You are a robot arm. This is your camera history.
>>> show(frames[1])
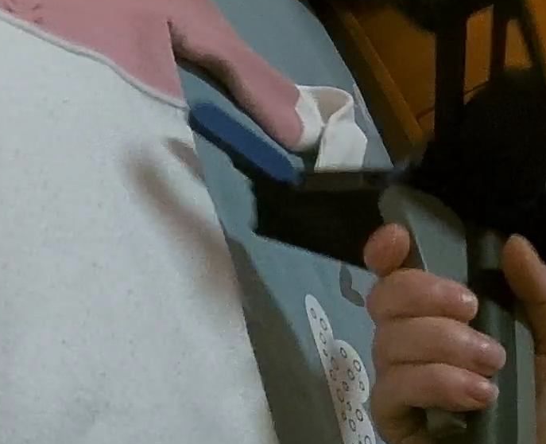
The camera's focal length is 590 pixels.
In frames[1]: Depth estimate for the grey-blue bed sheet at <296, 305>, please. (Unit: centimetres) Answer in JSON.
{"estimate_cm": 35.9}
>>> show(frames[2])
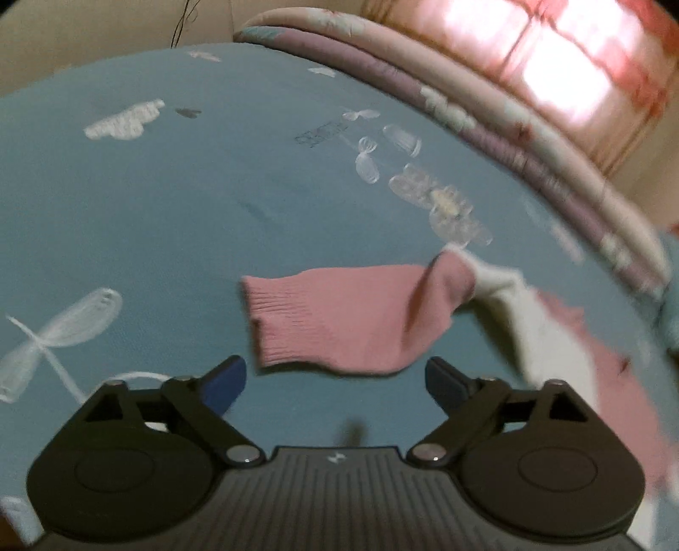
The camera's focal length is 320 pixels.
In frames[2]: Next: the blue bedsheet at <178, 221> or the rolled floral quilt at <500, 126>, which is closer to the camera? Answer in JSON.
{"estimate": "blue bedsheet"}
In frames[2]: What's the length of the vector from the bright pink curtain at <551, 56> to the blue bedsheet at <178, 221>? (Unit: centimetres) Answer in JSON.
{"estimate_cm": 248.5}
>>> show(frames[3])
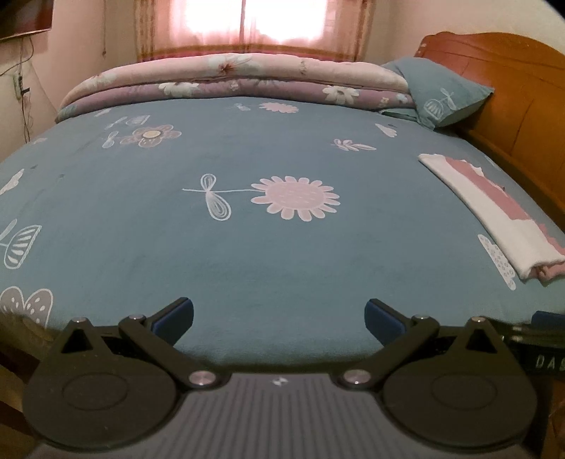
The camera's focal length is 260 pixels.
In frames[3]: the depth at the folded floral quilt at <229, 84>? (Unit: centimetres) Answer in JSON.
{"estimate_cm": 99.0}
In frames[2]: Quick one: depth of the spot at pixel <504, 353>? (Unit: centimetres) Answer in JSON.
{"estimate_cm": 29.1}
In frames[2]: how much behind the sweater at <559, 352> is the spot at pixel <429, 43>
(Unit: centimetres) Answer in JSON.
{"estimate_cm": 137.0}
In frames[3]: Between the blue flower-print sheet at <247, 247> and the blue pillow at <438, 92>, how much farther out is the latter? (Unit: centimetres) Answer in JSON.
{"estimate_cm": 57.9}
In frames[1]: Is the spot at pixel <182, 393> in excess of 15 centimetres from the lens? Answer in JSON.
{"estimate": true}
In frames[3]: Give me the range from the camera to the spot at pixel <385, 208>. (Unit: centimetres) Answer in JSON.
{"estimate_cm": 41.6}
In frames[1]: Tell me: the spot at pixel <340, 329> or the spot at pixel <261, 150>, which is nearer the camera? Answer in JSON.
{"estimate": "spot at pixel <261, 150>"}
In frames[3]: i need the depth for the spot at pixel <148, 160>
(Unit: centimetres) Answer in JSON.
{"estimate_cm": 49.2}
